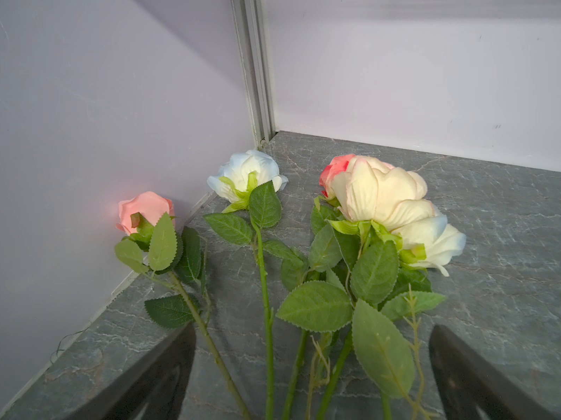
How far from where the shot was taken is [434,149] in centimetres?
36.8

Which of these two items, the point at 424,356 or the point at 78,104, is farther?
the point at 78,104

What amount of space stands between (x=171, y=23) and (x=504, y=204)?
17.85 inches

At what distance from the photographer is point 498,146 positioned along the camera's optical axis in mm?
334

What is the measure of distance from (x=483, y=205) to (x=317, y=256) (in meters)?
0.231

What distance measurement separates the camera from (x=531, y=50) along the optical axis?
0.267 metres

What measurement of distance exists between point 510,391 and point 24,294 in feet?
0.996

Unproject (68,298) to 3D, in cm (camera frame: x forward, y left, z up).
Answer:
(23.1, 18.5, -7.3)

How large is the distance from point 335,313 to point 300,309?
0.024m

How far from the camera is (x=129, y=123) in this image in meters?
0.268

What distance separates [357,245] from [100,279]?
248 mm

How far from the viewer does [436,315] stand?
18.9cm

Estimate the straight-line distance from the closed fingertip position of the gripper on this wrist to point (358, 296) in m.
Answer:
0.084

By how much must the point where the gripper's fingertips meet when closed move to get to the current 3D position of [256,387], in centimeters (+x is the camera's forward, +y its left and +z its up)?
(8.1, 2.5, -7.0)

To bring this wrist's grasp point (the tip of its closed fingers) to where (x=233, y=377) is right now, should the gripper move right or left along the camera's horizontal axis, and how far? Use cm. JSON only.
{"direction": "left", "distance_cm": 4.3}

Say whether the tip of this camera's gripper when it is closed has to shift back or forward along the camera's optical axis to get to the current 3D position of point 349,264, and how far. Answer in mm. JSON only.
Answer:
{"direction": "forward", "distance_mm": 85}

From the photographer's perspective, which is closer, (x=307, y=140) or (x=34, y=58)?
(x=34, y=58)

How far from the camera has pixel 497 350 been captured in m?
0.165

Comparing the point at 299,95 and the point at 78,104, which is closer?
the point at 78,104

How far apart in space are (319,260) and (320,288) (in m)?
0.040

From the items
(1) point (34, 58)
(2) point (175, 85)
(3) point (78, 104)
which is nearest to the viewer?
(1) point (34, 58)

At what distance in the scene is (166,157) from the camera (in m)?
0.308

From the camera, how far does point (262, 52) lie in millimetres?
415

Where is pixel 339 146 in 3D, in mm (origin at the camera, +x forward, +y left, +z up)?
(407, -105, 104)

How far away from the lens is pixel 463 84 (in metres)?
0.317

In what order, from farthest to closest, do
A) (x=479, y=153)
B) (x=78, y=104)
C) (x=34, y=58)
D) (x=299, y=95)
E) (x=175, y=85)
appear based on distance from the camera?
1. (x=299, y=95)
2. (x=479, y=153)
3. (x=175, y=85)
4. (x=78, y=104)
5. (x=34, y=58)

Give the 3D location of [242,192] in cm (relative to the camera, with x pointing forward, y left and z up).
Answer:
(26.0, 3.9, 1.8)
